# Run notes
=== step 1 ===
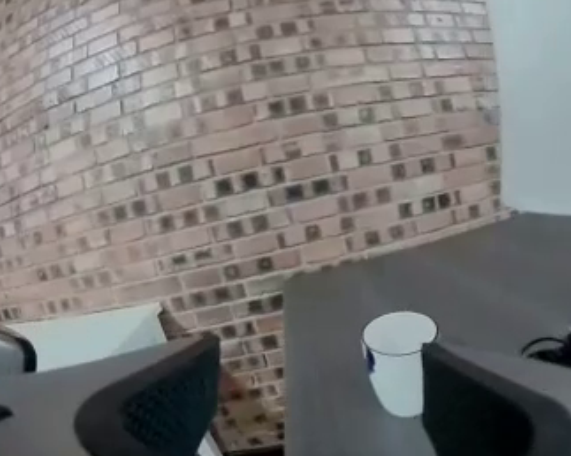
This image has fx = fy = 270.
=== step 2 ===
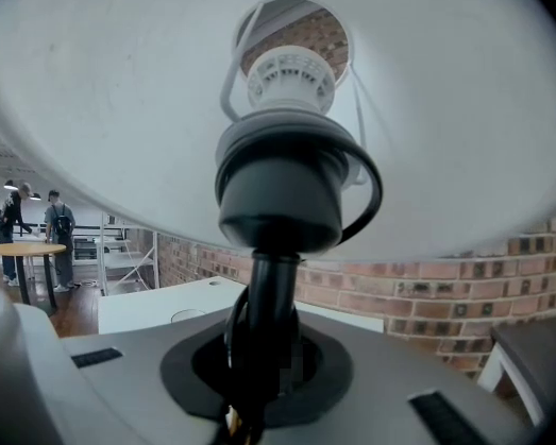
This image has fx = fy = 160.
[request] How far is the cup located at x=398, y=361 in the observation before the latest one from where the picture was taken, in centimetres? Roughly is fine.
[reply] Roughly 21 centimetres.
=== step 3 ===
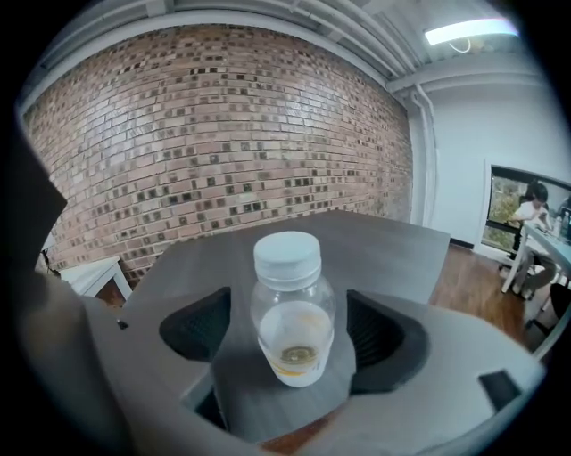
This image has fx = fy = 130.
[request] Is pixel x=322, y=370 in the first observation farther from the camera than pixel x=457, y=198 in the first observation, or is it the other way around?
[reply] Pixel x=457, y=198 in the first observation.
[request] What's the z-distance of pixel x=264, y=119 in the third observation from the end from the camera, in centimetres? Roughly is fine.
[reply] Roughly 70 centimetres.
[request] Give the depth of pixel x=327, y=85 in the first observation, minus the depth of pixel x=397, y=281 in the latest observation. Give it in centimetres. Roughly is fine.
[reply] 44 centimetres.
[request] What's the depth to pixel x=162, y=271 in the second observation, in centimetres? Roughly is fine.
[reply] Roughly 145 centimetres.
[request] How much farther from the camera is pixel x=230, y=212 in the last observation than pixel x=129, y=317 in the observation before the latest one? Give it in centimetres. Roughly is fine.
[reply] 41 centimetres.
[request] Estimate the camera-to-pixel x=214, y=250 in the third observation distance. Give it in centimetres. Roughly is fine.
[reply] Roughly 51 centimetres.
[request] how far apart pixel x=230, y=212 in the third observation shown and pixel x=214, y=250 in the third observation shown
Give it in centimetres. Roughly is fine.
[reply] Roughly 28 centimetres.
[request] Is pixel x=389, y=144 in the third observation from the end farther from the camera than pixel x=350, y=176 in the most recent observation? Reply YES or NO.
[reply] NO.
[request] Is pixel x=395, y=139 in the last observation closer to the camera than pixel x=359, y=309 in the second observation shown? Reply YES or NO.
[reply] NO.
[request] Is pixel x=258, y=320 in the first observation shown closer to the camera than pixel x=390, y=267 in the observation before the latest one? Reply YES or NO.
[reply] NO.
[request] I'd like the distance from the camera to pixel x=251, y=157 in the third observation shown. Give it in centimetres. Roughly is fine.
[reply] Roughly 71 centimetres.
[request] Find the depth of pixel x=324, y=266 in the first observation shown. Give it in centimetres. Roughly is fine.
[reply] Roughly 76 centimetres.
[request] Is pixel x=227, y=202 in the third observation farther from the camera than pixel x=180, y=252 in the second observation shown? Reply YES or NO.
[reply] NO.
